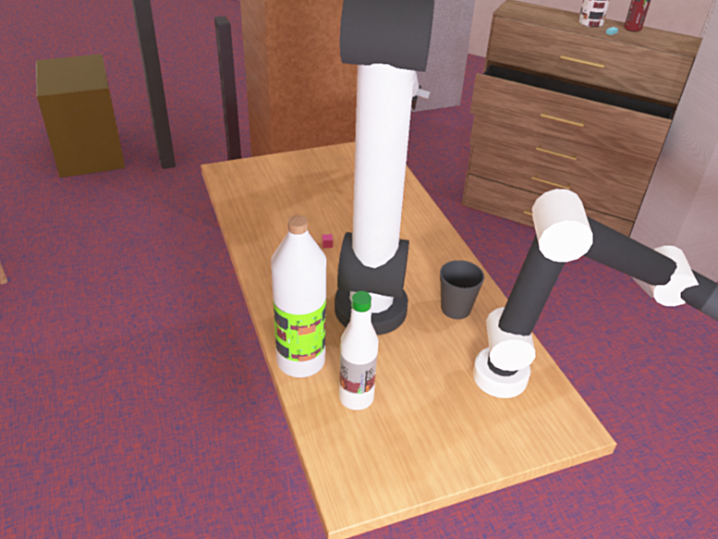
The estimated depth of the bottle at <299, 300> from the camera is 111 cm.
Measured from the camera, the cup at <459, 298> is 131 cm away.
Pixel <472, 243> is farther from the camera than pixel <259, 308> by 152 cm.
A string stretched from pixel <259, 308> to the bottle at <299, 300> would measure 27 cm.
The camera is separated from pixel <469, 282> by 136 cm.
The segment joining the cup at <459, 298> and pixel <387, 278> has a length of 16 cm.
